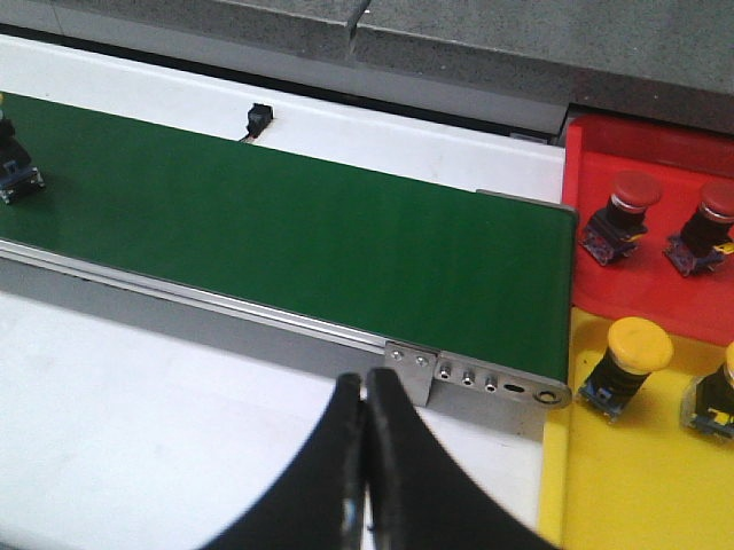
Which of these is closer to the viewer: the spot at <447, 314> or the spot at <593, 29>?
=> The spot at <447, 314>, I think.
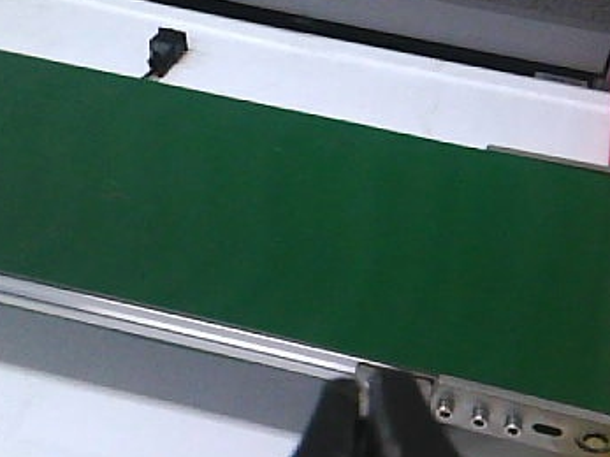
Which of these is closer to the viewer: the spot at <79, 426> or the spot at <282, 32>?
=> The spot at <79, 426>, I think.
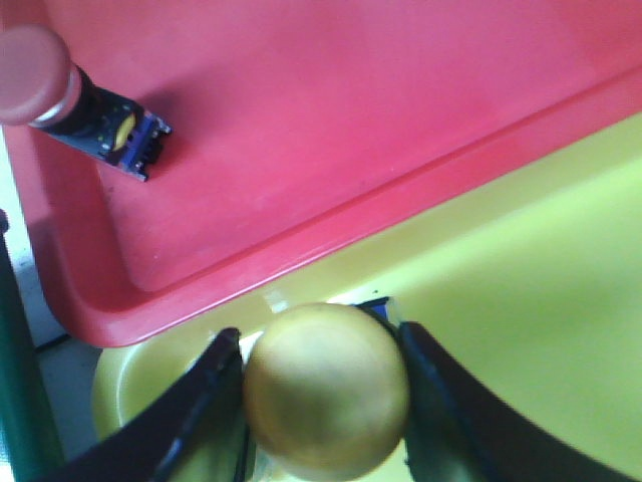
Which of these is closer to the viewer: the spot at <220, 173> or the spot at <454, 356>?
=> The spot at <454, 356>, I think.
